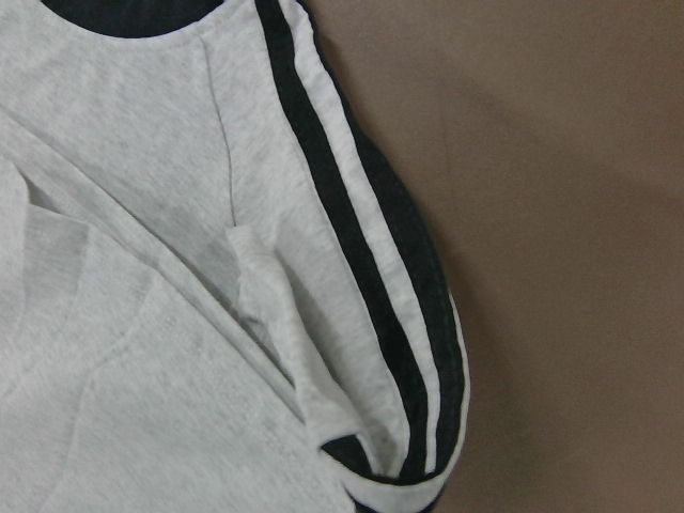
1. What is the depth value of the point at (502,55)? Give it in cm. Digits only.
18.6
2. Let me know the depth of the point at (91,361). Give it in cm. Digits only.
24.3
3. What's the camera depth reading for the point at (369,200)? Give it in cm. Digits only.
20.2
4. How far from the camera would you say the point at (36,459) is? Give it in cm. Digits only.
26.2
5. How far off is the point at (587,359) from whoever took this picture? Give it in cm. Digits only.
18.6
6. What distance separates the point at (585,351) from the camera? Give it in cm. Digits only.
18.6
